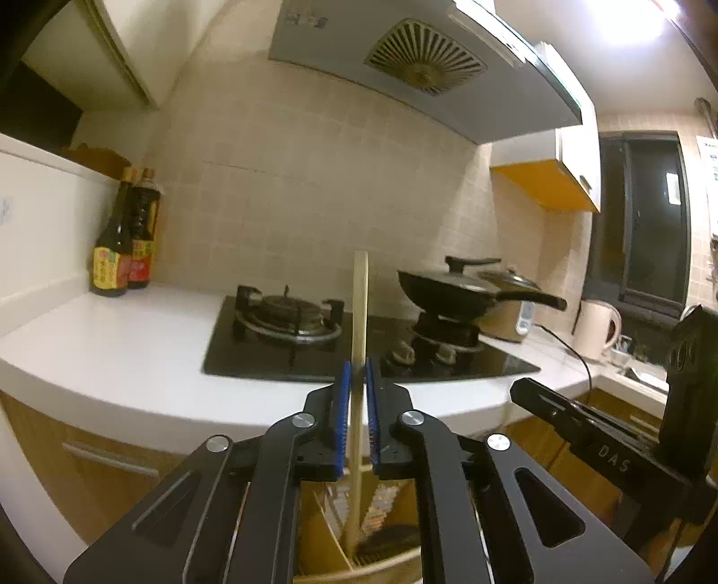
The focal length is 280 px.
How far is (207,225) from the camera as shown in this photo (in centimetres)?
66.7

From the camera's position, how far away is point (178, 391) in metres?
0.227

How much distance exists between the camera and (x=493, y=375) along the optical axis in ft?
1.592

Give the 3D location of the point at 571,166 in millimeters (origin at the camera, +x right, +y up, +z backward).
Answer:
(806, 498, -723)

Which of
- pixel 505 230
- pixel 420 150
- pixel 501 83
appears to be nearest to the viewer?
pixel 501 83

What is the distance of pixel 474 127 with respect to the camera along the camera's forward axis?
834 mm

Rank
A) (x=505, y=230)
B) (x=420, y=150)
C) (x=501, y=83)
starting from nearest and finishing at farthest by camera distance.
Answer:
1. (x=501, y=83)
2. (x=420, y=150)
3. (x=505, y=230)

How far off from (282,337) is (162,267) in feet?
1.596

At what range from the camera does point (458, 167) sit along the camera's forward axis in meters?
0.938

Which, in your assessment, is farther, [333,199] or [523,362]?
[333,199]

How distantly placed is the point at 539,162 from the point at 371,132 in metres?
0.634

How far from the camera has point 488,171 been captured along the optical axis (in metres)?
0.999

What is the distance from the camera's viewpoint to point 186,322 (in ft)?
1.362

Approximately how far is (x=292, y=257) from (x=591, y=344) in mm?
1142

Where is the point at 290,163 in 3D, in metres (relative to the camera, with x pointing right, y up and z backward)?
(-0.198, 0.390, -0.719)

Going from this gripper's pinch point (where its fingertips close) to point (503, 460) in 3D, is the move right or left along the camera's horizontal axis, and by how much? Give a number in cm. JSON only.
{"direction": "right", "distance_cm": 3.8}

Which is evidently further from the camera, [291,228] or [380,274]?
[380,274]

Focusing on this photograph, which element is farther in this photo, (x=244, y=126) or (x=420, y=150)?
(x=420, y=150)

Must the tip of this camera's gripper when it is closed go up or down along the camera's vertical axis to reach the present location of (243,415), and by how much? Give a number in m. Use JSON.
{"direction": "down", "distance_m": 0.076}

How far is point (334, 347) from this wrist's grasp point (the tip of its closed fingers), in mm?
351

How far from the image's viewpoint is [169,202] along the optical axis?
605mm

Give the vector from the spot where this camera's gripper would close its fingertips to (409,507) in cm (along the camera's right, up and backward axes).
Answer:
(4.1, -13.5, -4.4)

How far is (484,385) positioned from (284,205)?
2.215 feet

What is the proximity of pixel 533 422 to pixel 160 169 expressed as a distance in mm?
1153

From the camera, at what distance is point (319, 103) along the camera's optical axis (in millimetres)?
700

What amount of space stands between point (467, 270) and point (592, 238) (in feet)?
3.437

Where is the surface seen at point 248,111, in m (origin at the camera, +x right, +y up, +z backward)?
(-0.323, 0.546, -0.628)
